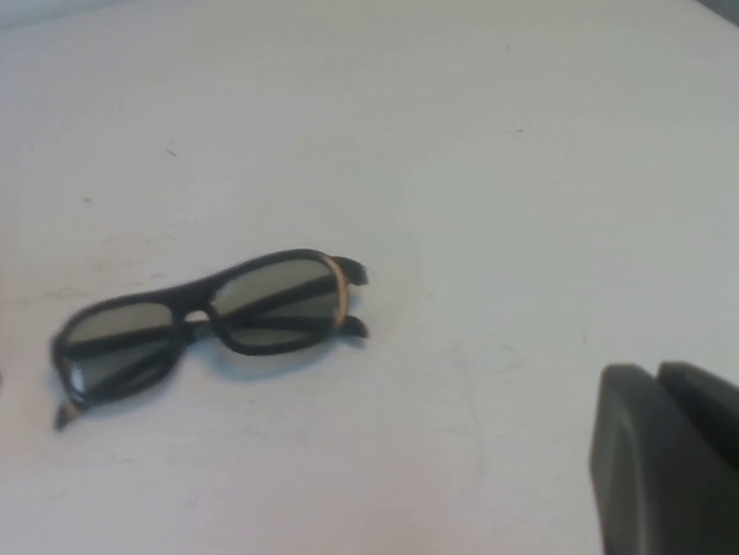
> Where in the image do you see the spectacles, and how far from the camera (in cm)?
(208, 324), 35.3 centimetres
